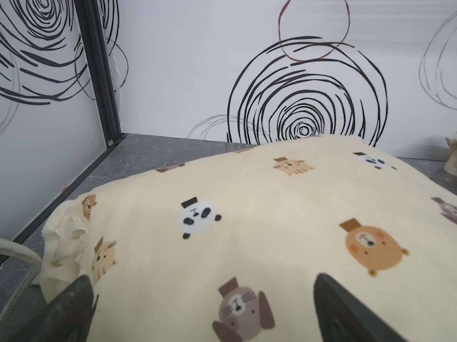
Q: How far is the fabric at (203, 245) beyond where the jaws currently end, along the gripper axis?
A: Approx. 3.8 cm.
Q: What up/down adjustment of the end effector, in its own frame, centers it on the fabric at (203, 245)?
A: Down: 2.3 cm.
